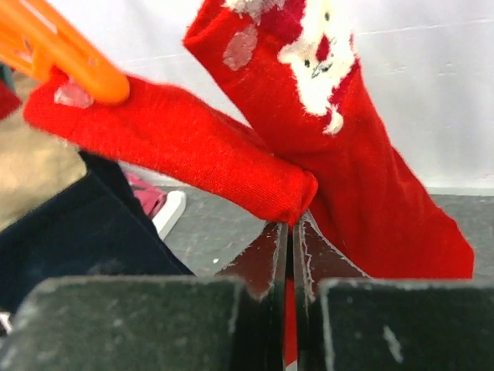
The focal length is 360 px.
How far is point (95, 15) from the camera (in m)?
0.520
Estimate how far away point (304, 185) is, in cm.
12.8
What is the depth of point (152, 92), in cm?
12.3
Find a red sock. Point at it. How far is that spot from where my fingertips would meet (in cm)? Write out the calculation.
Where the fingertips would meet: at (291, 212), depth ≈ 15.0 cm
Red sock: at (162, 132), depth ≈ 11.8 cm
Ahead = object depth − fingertip depth = 11.8 − 15.0 = -3.2 cm
Right of the fingertips ≈ -4.2 cm
Down from the fingertips ≈ -2.9 cm
Distance = √(ahead² + right² + down²) = √((-3.2)² + (-4.2)² + (-2.9)²) = 6.0 cm
